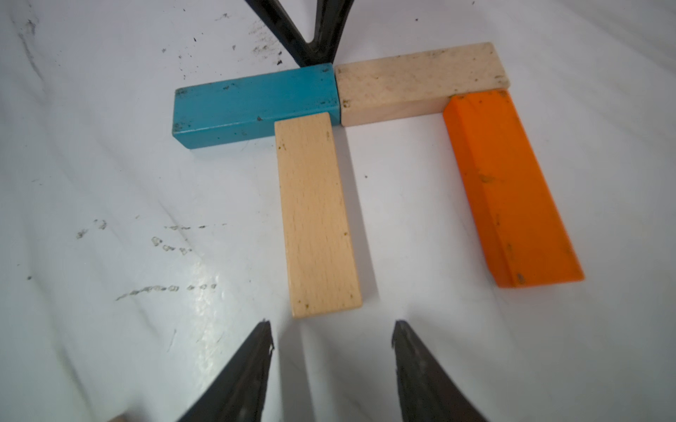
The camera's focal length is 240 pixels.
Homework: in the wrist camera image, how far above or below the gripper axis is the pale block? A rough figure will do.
Up: 36 mm
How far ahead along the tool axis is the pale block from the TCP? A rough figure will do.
Around 29 mm
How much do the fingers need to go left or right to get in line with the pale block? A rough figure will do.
Left: 7 mm
